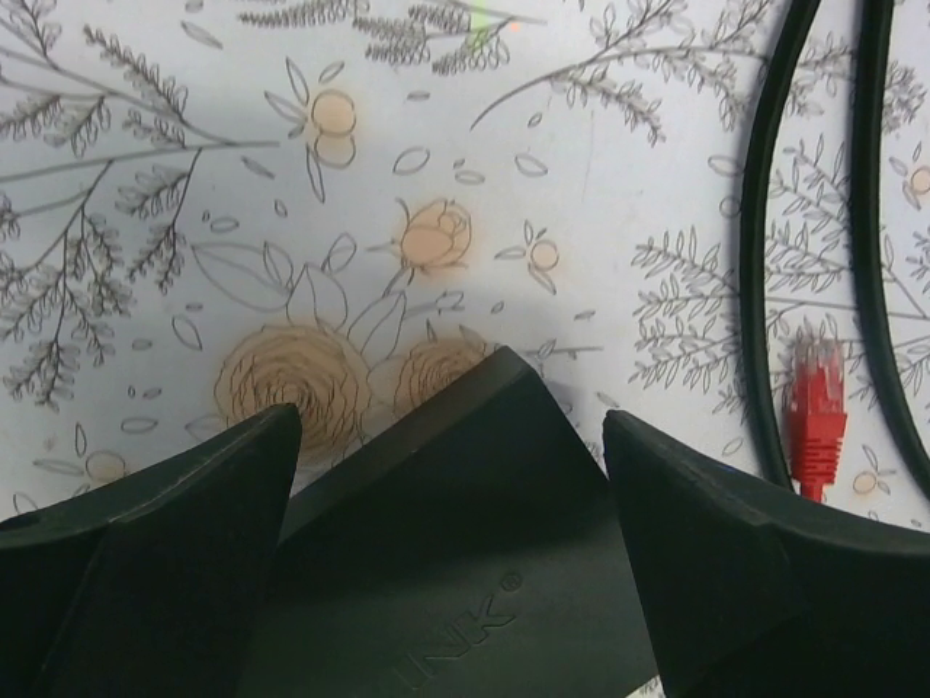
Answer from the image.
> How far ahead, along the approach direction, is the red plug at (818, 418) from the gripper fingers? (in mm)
Measured along the approach axis, the fingertips are short of the red plug at (818, 418) by 11 mm.
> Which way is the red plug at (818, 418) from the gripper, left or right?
The side of the gripper that the red plug at (818, 418) is on is the right.
